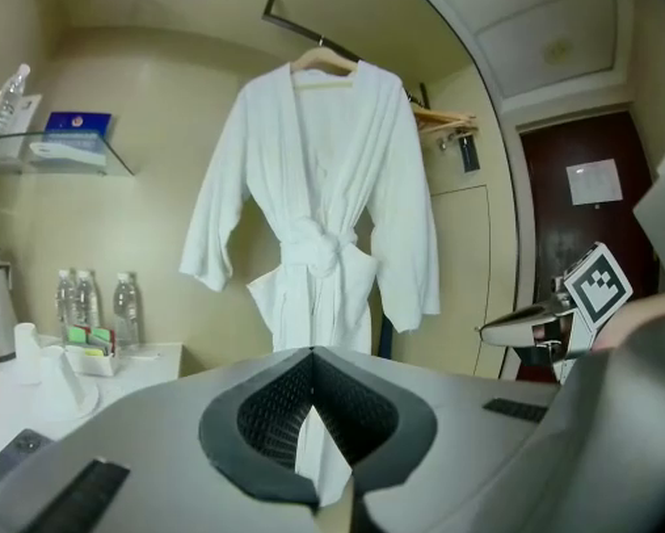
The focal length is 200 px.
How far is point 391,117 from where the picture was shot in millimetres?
423

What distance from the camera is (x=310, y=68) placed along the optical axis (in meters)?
0.432

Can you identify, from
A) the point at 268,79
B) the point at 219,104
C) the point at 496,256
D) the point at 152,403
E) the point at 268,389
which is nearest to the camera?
the point at 152,403

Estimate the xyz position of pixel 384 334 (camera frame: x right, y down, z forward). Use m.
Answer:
(0.259, 0.333, 0.953)

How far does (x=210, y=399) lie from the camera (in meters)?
0.056

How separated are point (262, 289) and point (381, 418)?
39.3 cm

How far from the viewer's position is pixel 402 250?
440 millimetres

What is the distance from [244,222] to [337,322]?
0.439 metres

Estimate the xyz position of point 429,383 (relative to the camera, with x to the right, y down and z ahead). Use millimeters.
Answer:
(38, 46, 70)

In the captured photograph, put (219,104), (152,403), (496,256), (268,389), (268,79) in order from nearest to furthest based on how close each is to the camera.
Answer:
(152,403), (268,389), (268,79), (219,104), (496,256)

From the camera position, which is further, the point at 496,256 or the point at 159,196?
the point at 496,256

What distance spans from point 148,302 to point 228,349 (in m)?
0.289

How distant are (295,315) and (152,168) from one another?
59.6 centimetres

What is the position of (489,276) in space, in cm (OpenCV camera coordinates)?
(60.6, 4.8, 67.1)

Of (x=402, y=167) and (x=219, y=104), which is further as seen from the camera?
(x=219, y=104)

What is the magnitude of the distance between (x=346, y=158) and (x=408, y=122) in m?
0.192

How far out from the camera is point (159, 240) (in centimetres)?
44.1

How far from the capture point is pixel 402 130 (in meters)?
0.420

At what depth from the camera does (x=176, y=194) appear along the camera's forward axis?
0.461 metres

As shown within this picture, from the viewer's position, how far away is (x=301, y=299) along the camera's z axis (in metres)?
0.401

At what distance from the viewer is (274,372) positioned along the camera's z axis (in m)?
0.081

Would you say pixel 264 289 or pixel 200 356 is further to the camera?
pixel 200 356

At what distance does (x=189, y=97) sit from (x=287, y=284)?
72.9cm
